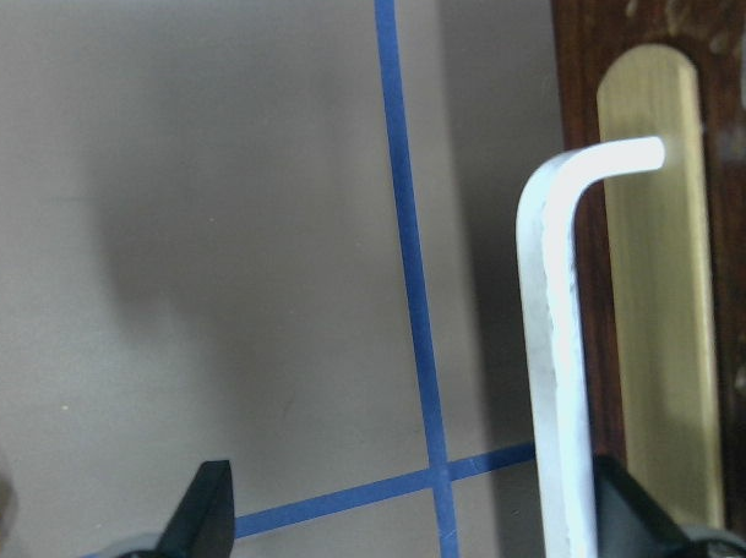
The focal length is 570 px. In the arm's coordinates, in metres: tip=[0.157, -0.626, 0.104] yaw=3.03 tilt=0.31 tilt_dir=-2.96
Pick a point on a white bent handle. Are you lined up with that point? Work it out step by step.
White bent handle: pixel (556, 339)
Going straight down, the gripper lands at: (316, 385)
Error right in the picture ~ 0.021 m
Error up in the picture ~ 0.042 m
Picture right, in the arm's axes = (cos(yaw), sin(yaw)) = (cos(3.03), sin(3.03)) = (-0.994, 0.111)
Picture up, in the arm's axes = (-sin(yaw), cos(yaw)) = (-0.111, -0.994)
Move = error right * picture right + error up * picture up = 0.021 * (-0.994, 0.111) + 0.042 * (-0.111, -0.994) = (-0.026, -0.039) m
New position = tip + move = (0.157, -0.626) + (-0.026, -0.039) = (0.131, -0.665) m
Length of the move = sqrt((-0.026)**2 + (-0.039)**2) = 0.047 m
Lined up (within 0.02 m)? 0.047 >= 0.02, so no
